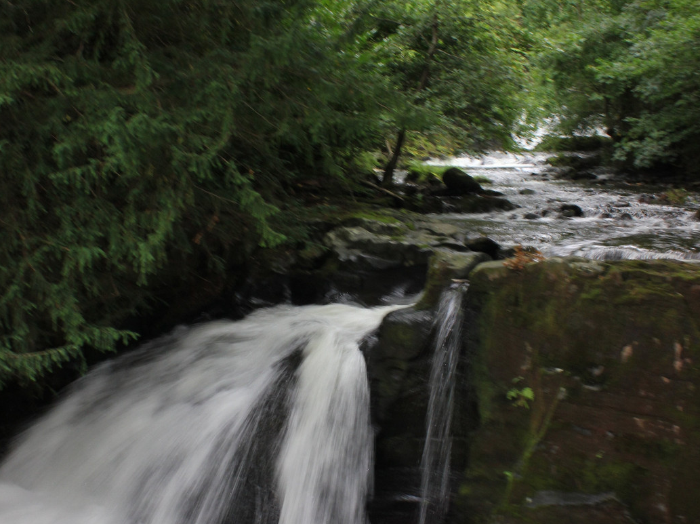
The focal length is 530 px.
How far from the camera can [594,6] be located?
16867 mm

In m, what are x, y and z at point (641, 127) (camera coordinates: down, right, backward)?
(-3.56, 7.74, -14.23)

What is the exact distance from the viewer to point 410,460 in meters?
4.12

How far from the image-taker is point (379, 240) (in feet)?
21.2

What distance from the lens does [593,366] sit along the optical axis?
3.34 meters

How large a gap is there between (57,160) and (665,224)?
29.1ft

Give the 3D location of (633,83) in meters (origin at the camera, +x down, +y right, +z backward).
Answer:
(-5.01, 7.93, -15.00)

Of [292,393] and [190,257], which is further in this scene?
[190,257]

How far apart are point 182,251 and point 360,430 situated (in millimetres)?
2610

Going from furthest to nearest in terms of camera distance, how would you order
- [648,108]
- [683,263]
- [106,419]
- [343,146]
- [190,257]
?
[648,108], [343,146], [190,257], [106,419], [683,263]

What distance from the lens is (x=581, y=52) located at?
1560 centimetres

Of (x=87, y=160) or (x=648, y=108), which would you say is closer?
(x=87, y=160)

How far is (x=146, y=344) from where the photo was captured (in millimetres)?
5875

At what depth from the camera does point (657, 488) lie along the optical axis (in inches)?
121

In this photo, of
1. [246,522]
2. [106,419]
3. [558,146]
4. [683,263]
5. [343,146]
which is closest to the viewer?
[683,263]

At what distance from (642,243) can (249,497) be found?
6181 millimetres

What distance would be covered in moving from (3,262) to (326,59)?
10.4ft

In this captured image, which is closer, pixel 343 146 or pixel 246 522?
pixel 246 522

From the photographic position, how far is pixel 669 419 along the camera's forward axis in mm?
3093

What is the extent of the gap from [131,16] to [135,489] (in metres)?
4.00

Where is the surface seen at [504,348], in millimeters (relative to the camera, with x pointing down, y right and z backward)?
(592, 1062, -3680)

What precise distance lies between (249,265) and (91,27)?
2992 millimetres

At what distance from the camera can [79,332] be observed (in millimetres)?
4055
